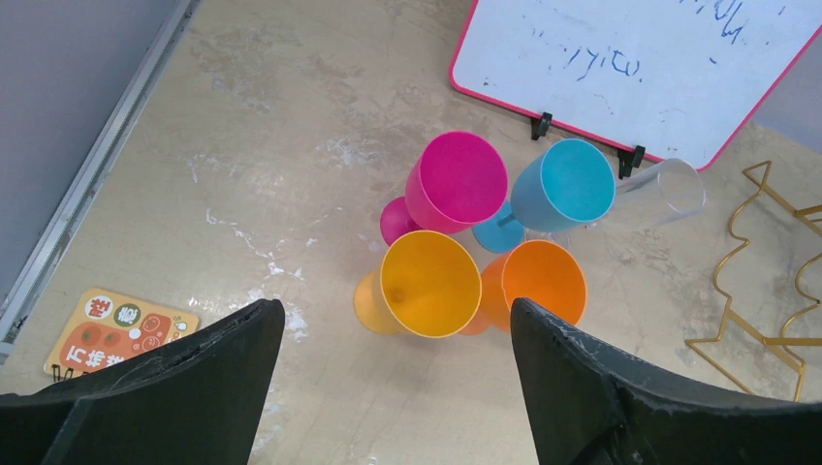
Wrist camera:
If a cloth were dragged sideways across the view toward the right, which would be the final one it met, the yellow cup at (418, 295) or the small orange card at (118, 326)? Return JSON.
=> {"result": "the yellow cup"}
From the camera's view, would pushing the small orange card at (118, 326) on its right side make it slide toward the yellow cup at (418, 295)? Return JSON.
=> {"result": "no"}
